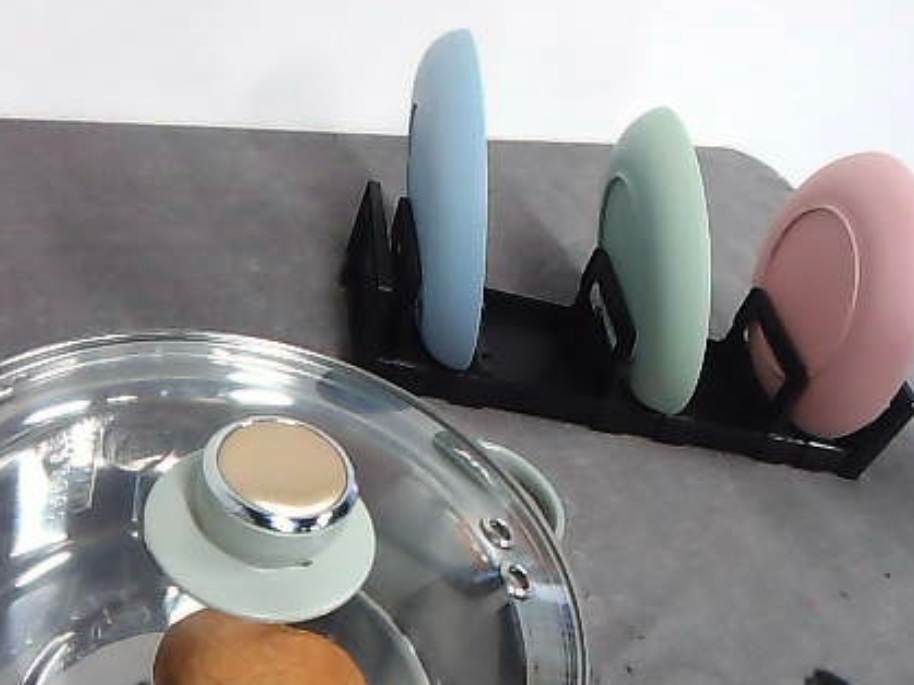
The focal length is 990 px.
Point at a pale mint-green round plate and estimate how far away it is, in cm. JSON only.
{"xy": [652, 230], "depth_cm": 60.6}
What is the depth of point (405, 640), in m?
0.45
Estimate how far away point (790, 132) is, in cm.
119.0
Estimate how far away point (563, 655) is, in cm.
35.9
